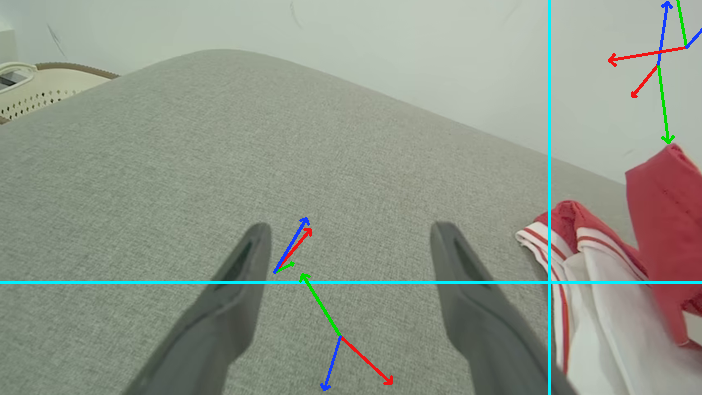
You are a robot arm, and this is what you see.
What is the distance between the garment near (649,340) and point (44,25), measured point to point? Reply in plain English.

It's about 94.6cm.

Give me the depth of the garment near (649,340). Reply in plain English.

20.4cm, roughly.

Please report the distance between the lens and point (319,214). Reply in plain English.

About 24.5cm from the camera.

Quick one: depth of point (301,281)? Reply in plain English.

Maybe 20.6cm.

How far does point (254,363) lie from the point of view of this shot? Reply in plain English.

Estimated at 17.2cm.

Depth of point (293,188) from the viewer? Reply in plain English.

It's 25.8cm away.

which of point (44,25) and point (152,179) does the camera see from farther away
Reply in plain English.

Point (44,25) is further.

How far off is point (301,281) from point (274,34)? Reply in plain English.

Around 52.6cm, point to point.

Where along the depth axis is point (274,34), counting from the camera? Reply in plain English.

Depth: 62.7cm.

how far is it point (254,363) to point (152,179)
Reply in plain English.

They're about 13.2cm apart.

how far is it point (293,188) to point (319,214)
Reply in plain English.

The distance is about 2.7cm.

